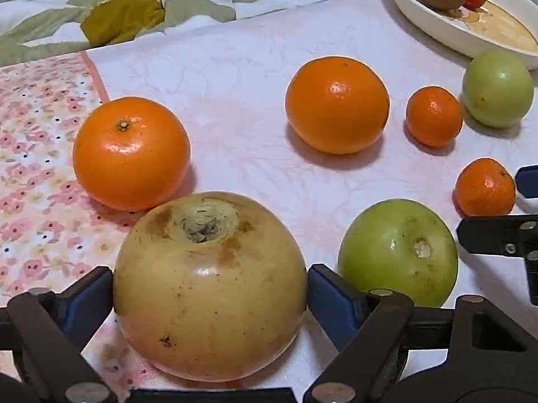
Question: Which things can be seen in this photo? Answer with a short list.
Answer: yellowish fruit, orange fruits, green fruits, plate, patterned cloth, gripper

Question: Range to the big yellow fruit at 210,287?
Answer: 11.8 centimeters

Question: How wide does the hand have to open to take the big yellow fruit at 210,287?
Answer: 6.3 centimeters

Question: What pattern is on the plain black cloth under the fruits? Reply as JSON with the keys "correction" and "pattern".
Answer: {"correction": "The cloth is not plain black; it is pale, with a pink floral section at the left.", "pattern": "floral"}

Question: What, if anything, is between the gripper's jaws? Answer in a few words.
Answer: a large yellowish round fruit

